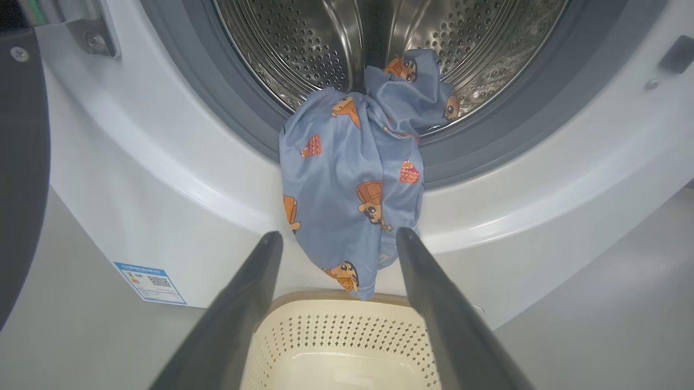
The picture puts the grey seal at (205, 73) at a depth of 190 mm.
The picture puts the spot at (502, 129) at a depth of 230 mm.
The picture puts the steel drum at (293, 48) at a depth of 508 mm.
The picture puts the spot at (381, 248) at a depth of 273 mm.
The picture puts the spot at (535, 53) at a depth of 246 mm.
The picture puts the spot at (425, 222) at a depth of 292 mm.
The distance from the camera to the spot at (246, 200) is 272 mm.
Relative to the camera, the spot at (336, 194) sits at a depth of 237 mm.
